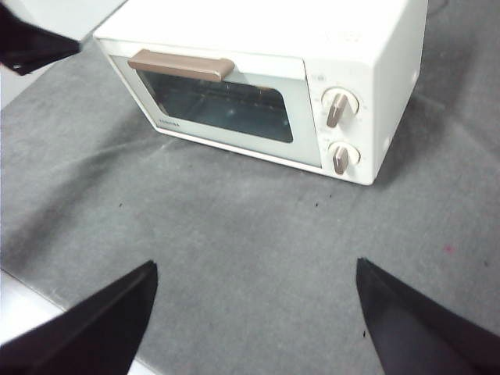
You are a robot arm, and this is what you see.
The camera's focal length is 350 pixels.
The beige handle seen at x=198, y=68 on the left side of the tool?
Yes.
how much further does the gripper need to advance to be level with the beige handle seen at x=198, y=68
284mm.
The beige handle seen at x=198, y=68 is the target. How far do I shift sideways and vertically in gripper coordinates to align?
Left: 60mm, up: 54mm.
